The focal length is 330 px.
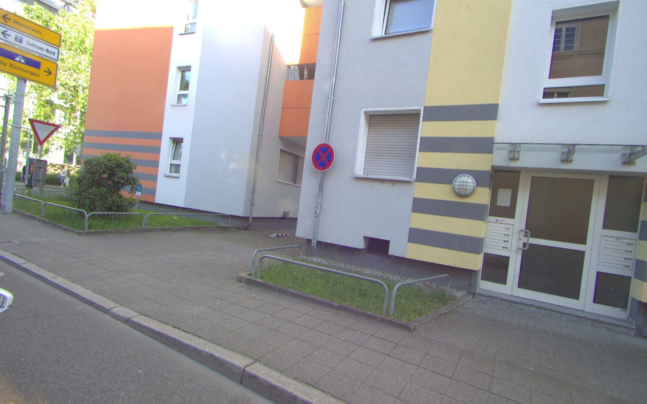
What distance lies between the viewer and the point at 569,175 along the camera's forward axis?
5.48 meters

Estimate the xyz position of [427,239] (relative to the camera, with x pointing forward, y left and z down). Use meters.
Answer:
(6.14, -1.89, 0.51)

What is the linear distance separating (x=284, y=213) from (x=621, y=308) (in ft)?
38.4

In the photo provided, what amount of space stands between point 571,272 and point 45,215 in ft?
40.9

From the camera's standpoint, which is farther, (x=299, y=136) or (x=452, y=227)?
(x=299, y=136)

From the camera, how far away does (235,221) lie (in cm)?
1222

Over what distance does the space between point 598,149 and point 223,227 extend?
397 inches

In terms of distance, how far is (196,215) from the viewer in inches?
512

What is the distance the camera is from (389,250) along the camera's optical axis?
22.5 ft

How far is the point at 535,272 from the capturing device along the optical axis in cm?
566

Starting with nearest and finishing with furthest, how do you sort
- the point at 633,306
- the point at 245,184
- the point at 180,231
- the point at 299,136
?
the point at 633,306
the point at 180,231
the point at 245,184
the point at 299,136

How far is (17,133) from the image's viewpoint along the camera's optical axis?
95.1 ft

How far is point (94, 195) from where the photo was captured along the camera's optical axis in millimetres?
9151

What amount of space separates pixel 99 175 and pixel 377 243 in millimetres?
7699

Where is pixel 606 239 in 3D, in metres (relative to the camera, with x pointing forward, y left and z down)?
(5.20, -4.41, 0.43)

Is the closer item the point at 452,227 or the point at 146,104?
the point at 452,227

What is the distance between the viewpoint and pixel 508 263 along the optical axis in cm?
586

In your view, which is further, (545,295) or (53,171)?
(53,171)

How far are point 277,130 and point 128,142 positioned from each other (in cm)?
694

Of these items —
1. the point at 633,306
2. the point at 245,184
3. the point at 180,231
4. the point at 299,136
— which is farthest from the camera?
the point at 299,136

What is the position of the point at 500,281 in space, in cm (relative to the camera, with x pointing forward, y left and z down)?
(593, -313, 122)

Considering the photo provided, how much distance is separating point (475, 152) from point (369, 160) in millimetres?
2141

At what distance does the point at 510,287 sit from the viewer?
5831mm
